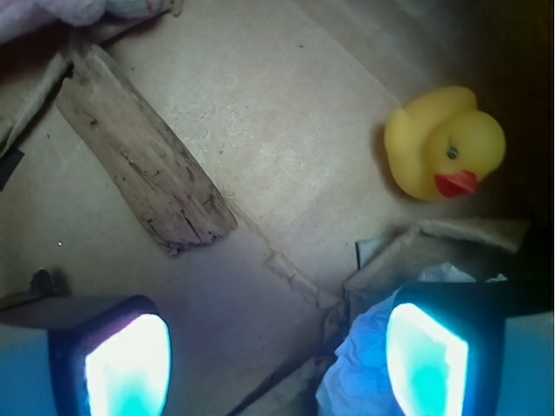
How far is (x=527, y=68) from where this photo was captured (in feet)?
0.256

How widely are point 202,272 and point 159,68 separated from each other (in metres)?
0.063

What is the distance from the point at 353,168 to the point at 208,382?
82 millimetres

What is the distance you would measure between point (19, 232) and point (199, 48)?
77 millimetres

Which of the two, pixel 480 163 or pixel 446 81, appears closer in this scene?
pixel 480 163

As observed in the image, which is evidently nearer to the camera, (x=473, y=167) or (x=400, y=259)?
(x=473, y=167)

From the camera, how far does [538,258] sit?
9.2 cm

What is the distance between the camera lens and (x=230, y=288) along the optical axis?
8.9cm

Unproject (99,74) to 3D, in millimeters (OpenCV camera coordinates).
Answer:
(-39, -33, 66)

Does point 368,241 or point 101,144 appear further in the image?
point 368,241

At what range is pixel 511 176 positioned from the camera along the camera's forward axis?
0.307 feet

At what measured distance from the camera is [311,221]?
9.1cm

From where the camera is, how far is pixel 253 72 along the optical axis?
8.7cm

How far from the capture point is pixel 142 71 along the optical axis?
0.083 m

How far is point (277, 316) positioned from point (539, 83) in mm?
111

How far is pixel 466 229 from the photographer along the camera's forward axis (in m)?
0.076

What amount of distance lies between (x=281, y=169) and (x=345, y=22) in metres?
0.052

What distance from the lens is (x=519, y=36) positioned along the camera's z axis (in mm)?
74

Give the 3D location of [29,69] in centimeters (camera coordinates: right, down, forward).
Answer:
(-6.8, -4.1, 7.5)

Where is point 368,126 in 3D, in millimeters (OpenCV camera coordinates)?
(34, -28, 92)

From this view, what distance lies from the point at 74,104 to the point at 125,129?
1.8cm
